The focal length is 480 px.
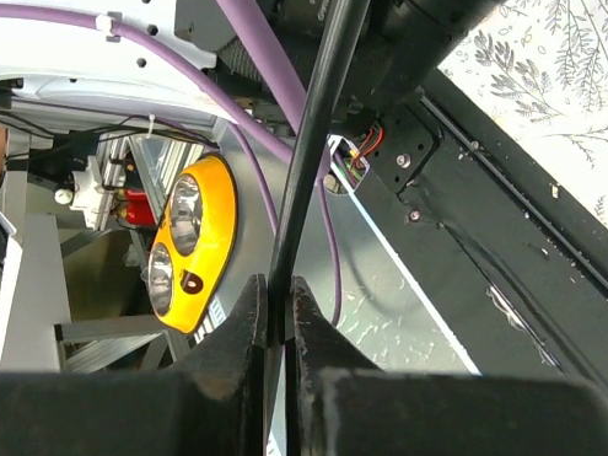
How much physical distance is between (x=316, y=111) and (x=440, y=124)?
1.215 feet

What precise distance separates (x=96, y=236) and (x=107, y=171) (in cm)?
182.8

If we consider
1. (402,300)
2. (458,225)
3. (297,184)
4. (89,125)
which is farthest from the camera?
(89,125)

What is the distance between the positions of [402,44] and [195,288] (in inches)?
26.17

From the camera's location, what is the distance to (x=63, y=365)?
2035mm

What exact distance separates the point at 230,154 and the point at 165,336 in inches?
69.62

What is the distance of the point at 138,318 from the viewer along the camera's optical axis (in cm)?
232.8

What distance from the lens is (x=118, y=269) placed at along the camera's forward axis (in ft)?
10.05

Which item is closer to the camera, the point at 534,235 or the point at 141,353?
the point at 534,235

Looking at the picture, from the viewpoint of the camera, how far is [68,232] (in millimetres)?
2813

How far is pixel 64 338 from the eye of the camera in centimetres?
206.7

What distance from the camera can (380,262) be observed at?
0.51 metres

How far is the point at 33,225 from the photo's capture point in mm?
2522

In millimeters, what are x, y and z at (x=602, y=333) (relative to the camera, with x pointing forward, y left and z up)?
(341, -207, -73)

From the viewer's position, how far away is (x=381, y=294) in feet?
1.66

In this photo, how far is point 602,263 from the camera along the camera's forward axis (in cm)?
34.4

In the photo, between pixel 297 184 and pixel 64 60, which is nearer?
pixel 297 184

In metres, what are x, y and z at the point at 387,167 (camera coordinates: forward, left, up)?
(0.492, -0.084, 0.061)

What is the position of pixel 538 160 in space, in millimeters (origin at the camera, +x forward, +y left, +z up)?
(378, -181, 52)

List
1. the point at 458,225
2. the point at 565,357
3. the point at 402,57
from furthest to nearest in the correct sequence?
the point at 458,225 > the point at 565,357 > the point at 402,57

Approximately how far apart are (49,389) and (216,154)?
79.5cm

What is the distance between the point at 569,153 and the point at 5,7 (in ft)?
1.24

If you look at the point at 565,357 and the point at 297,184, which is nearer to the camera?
the point at 297,184
